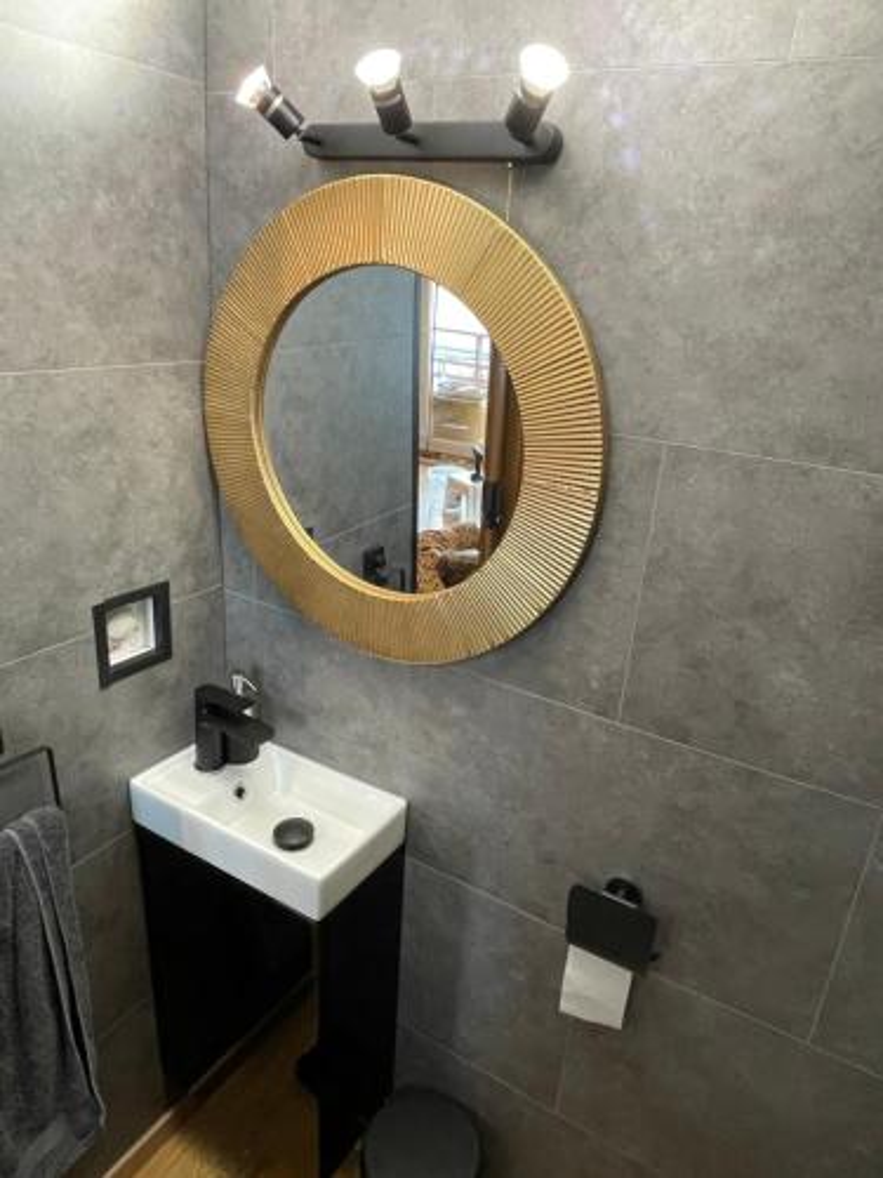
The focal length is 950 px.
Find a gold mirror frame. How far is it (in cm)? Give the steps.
Pixel: (526, 354)
Edges: (347, 180), (483, 651)
Size in the image = √((483 − 347)² + (651 − 180)²) = 490 px
Real size ≈ 61.0 cm
Depth = focal length × real size / size in the image = 950 × 61.0 / 490 = 118.3 cm
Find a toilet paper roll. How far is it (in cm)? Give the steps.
Pixel: (594, 988)
Edges: (568, 948), (620, 1026)
Size in the image = √((620 − 568)² + (1026 − 948)²) = 94 px
Real size ≈ 12.9 cm
Depth = focal length × real size / size in the image = 950 × 12.9 / 94 = 130.4 cm
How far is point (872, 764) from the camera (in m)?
1.07
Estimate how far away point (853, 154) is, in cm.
93.5
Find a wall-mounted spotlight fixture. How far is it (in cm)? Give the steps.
Pixel: (422, 135)
Edges: (241, 104), (556, 128)
Size in the image = √((556 − 241)² + (128 − 104)²) = 316 px
Real size ≈ 35.6 cm
Depth = focal length × real size / size in the image = 950 × 35.6 / 316 = 107.0 cm
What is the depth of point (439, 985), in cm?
152.7
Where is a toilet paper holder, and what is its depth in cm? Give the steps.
Pixel: (613, 924)
Edges: (571, 889), (655, 960)
Size in the image = √((655 − 571)² + (960 − 889)²) = 110 px
Real size ≈ 14.6 cm
Depth = focal length × real size / size in the image = 950 × 14.6 / 110 = 126.1 cm
